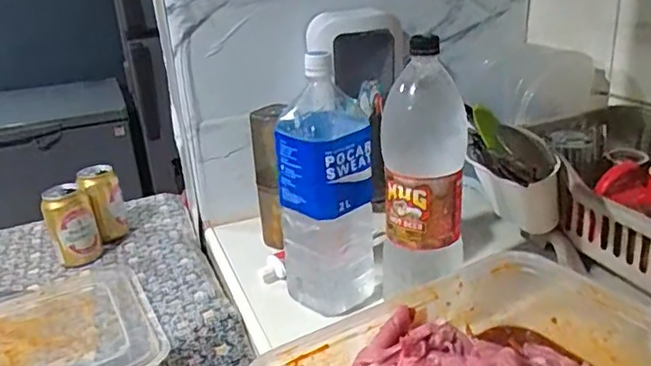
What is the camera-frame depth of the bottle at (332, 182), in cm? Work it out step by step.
Edges: (318, 52), (330, 315)
Physical size across the view: about 31.2 cm
Size in pixels = sqrt((330 - 318)^2 + (315 - 52)^2) = 263 px
Focal length: about 580 px
Distance = focal length * physical size / size in pixels = 580 * 31.2 / 263 = 68.8 cm
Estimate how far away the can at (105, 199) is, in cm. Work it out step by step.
Edges: (90, 166), (122, 237)
Physical size across the view: about 12.6 cm
Size in pixels = sqrt((122 - 90)^2 + (237 - 166)^2) = 78 px
Distance = focal length * physical size / size in pixels = 580 * 12.6 / 78 = 93.7 cm
